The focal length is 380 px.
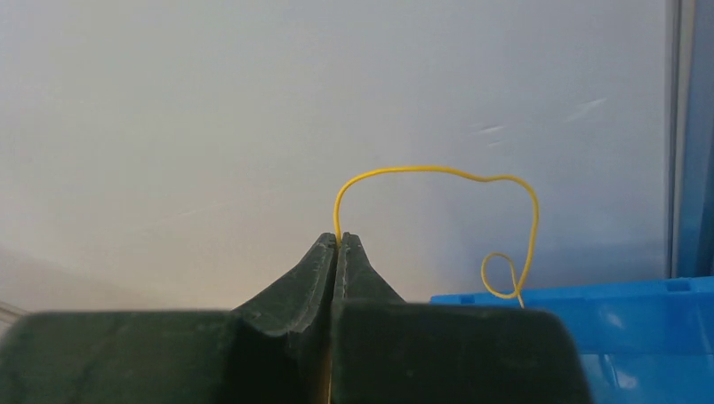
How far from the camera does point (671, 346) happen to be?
0.30 meters

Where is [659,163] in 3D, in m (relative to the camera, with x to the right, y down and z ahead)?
(0.188, -0.024, 0.237)

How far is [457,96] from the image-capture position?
0.22 meters

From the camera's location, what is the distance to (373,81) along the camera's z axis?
22.4 centimetres

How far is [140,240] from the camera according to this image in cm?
45.6

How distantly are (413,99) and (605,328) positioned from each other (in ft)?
0.77

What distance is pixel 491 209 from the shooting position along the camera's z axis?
0.30 m

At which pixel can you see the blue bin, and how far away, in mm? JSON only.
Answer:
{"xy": [599, 292], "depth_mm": 266}

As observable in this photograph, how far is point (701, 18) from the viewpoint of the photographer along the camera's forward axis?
157mm

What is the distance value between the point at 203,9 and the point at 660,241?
0.36 meters

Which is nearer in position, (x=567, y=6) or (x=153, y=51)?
(x=567, y=6)

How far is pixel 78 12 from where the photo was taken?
22.0 centimetres

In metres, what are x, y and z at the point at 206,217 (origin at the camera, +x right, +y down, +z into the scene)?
(-0.153, 0.016, 0.384)

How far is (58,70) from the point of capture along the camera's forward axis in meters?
0.26

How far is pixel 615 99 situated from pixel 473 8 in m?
0.10

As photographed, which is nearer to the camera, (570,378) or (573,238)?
(570,378)

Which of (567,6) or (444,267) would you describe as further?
(444,267)

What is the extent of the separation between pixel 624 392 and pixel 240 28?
392 mm
